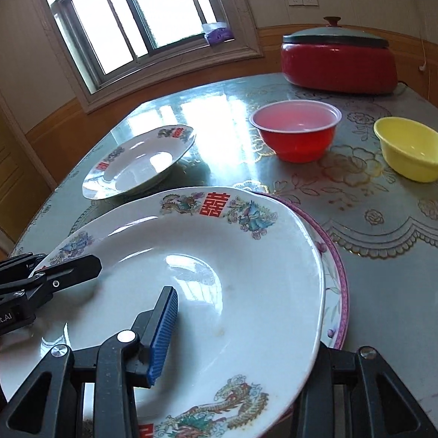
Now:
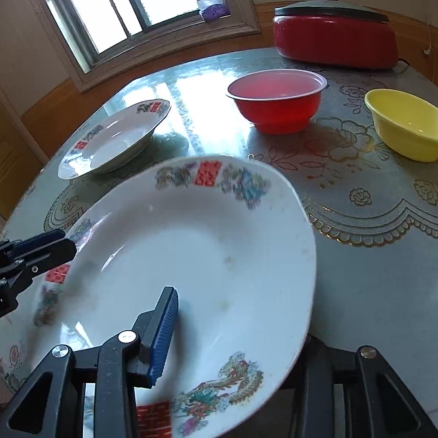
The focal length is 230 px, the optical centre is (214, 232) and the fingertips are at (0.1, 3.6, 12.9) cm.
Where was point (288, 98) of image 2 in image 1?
[309, 131]
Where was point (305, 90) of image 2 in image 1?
[322, 123]
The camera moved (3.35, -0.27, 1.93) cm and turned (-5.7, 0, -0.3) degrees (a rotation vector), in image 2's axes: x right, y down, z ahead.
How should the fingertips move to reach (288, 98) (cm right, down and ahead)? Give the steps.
In image 1: (309, 131)
Lens distortion: too large to triangulate
Depth by eye ≈ 17.8 cm
Right of the camera ≈ 6.8 cm
Down from the camera ≈ -12.3 cm
From the fingertips = (right, down, depth) - fingertips = (6.8, -12.3, 17.8) - (0.1, 3.6, 12.9) = (6.7, -15.9, 4.9) cm
Would closing now pinch that exact spot? no
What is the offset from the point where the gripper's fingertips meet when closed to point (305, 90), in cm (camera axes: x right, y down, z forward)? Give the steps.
In image 1: (322, 123)
Lens distortion: too large to triangulate
Depth by eye ≈ 22.7 cm
Right of the camera ≈ 11.1 cm
Down from the camera ≈ -17.4 cm
From the fingertips = (right, down, depth) - fingertips = (11.1, -17.4, 22.7) - (0.1, 3.6, 12.9) = (11.0, -21.0, 9.8) cm
Would closing now pinch that exact spot? no
